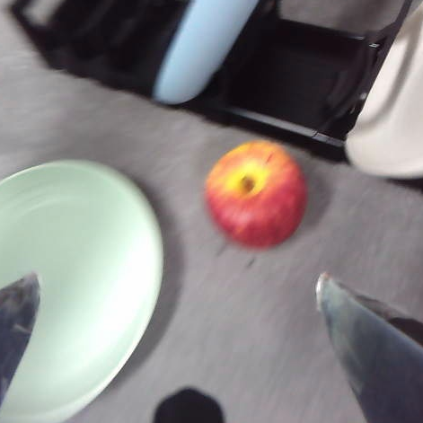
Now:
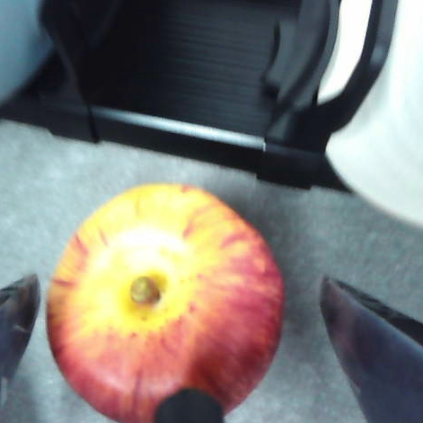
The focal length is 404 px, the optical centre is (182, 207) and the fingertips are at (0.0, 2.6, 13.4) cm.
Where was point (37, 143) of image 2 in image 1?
[195, 123]
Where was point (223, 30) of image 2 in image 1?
[307, 71]
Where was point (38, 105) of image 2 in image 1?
[202, 103]
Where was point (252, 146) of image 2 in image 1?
[308, 134]
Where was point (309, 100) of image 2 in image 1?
[343, 113]
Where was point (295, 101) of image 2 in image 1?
[336, 113]
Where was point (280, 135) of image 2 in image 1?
[324, 129]
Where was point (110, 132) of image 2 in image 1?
[236, 120]
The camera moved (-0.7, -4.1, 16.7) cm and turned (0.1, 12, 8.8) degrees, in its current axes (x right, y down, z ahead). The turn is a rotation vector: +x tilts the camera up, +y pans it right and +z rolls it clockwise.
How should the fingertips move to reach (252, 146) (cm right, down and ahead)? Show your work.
Same point in image 1: (308, 134)
Lens distortion: small
Corrected for the turn = (308, 134) rotated by (-0.1, -12, -8.8) degrees = (208, 126)
Shift in x = 208 - 252 = -44 px
Pixels from centre = 208 - 182 = 26 px
Depth = (focal length * move right - pixels from centre * move ahead) / shift = (404 * (-0.7) - 26 * 16.7) / (-44) = (-282.8 - 434.2) / (-44) = -717 / (-44) = 16.3 cm
Right of the camera = (x - centre x) * depth / focal length = (252 - 182) * 16.3 / 404 = 2.8 cm
Down from the camera = (y - centre y) * depth / focal length = (146 - 207) * 16.3 / 404 = -2.5 cm
From the fingertips = (right, down, depth) - fingertips = (2.8, -2.5, 16.3) - (0.0, 2.6, 13.4) = (2.8, -5.1, 2.9) cm
Would closing now pinch that exact spot? no
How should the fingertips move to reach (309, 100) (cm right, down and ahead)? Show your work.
Same point in image 1: (343, 113)
Lens distortion: small
Corrected for the turn = (343, 113) rotated by (-0.1, -12, -8.8) degrees = (237, 103)
Shift in x = 237 - 309 = -72 px
Pixels from centre = 237 - 182 = 55 px
Depth = (focal length * move right - pixels from centre * move ahead) / shift = (404 * (-0.7) - 55 * 16.7) / (-72) = (-282.8 - 918.5) / (-72) = -1201.3 / (-72) = 16.7 cm
Right of the camera = (x - centre x) * depth / focal length = (309 - 182) * 16.7 / 404 = 5.2 cm
Down from the camera = (y - centre y) * depth / focal length = (100 - 207) * 16.7 / 404 = -4.4 cm
From the fingertips = (right, down, depth) - fingertips = (5.2, -4.4, 16.7) - (0.0, 2.6, 13.4) = (5.2, -7.0, 3.3) cm
Would closing now pinch that exact spot? no
